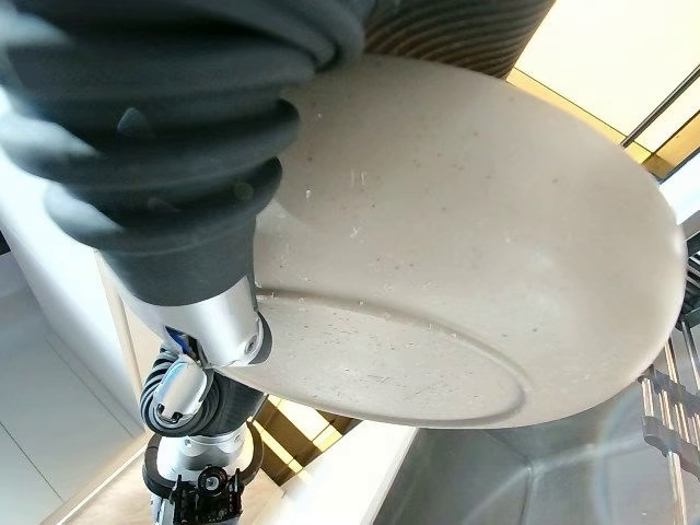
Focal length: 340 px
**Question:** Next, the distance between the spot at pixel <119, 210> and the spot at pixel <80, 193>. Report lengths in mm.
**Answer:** 10 millimetres

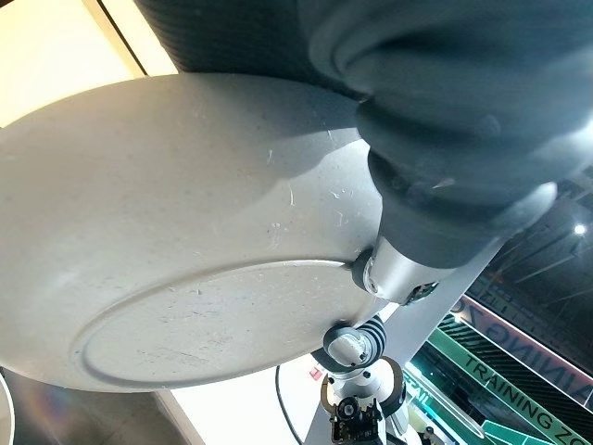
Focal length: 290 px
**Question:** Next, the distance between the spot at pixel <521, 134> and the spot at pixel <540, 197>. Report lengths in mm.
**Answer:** 27 millimetres

